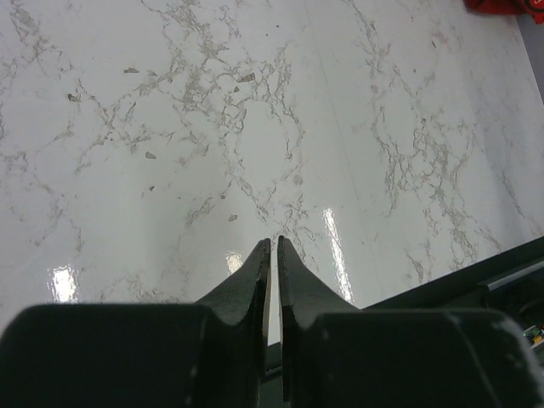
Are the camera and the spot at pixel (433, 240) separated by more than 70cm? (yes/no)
No
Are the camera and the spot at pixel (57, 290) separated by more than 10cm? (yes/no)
Yes
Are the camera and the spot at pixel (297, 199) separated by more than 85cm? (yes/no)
No
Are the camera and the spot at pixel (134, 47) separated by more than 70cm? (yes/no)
No
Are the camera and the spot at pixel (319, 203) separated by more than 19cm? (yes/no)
Yes
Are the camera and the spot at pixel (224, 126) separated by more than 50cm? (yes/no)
No
